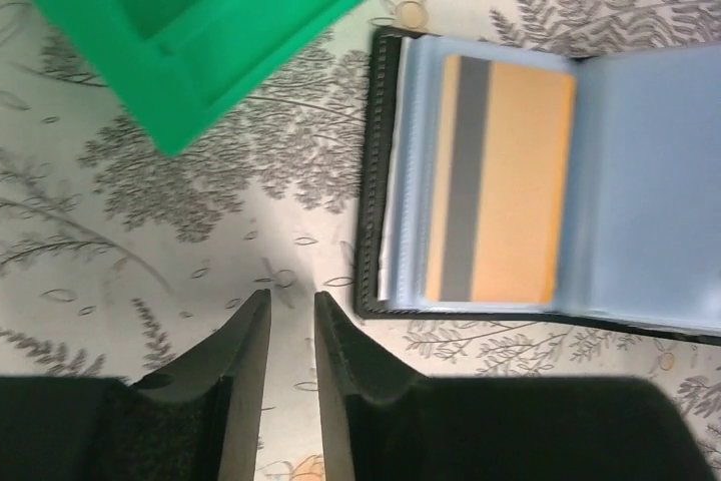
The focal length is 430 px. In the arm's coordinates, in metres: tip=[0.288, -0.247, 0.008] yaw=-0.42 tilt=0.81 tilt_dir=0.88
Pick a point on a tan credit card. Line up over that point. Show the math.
Tan credit card: at (507, 102)
Where the gripper would land: (288, 295)
Gap right in the picture ~ 0.076 m
Gap up in the picture ~ 0.069 m
Picture right, in the arm's axes = (cos(yaw), sin(yaw)) = (cos(-0.42), sin(-0.42)) = (0.913, -0.408)
Picture up, in the arm's axes = (-sin(yaw), cos(yaw)) = (0.408, 0.913)
Move = gap right * picture right + gap up * picture up = 0.076 * (0.913, -0.408) + 0.069 * (0.408, 0.913) = (0.098, 0.032) m
Goal = tip + move = (0.288, -0.247) + (0.098, 0.032) = (0.386, -0.215) m
Distance to move = sqrt(0.098**2 + 0.032**2) = 0.103 m
Lined up already (within 0.02 m)? 0.103 >= 0.02, so no
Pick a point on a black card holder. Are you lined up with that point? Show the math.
Black card holder: at (372, 308)
Where the gripper would land: (288, 295)
Gap right in the picture ~ 0.031 m
Gap up in the picture ~ -0.005 m
Picture right, in the arm's axes = (cos(yaw), sin(yaw)) = (cos(-0.42), sin(-0.42)) = (0.913, -0.408)
Picture up, in the arm's axes = (-sin(yaw), cos(yaw)) = (0.408, 0.913)
Move = gap right * picture right + gap up * picture up = 0.031 * (0.913, -0.408) + (-0.005) * (0.408, 0.913) = (0.026, -0.017) m
Goal = tip + move = (0.288, -0.247) + (0.026, -0.017) = (0.314, -0.264) m
Distance to move = sqrt(0.026**2 + (-0.017)**2) = 0.031 m
Lined up (within 0.02 m)? 0.031 >= 0.02, so no
